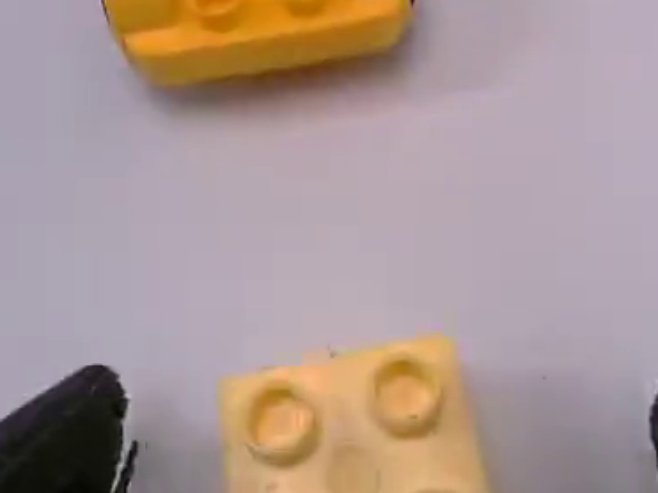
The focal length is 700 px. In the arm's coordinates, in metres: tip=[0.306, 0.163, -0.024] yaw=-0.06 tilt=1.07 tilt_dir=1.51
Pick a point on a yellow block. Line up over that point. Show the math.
Yellow block: at (353, 456)
Going straight down, the gripper lands at: (393, 401)
Offset right in the picture ≈ -0.005 m
Offset up in the picture ≈ -0.007 m
Picture right, in the arm's axes = (cos(yaw), sin(yaw)) = (cos(-0.06), sin(-0.06)) = (0.998, -0.060)
Picture up, in the arm's axes = (-sin(yaw), cos(yaw)) = (0.060, 0.998)
Move = offset right * picture right + offset up * picture up = -0.005 * (0.998, -0.060) + (-0.007) * (0.060, 0.998) = (-0.005, -0.007) m
New position = tip + move = (0.306, 0.163) + (-0.005, -0.007) = (0.301, 0.156) m
Length of the move = sqrt((-0.005)^2 + (-0.007)^2) = 0.009 m
Lined up before the move (within 0.02 m)? 0.009 < 0.02, so yes
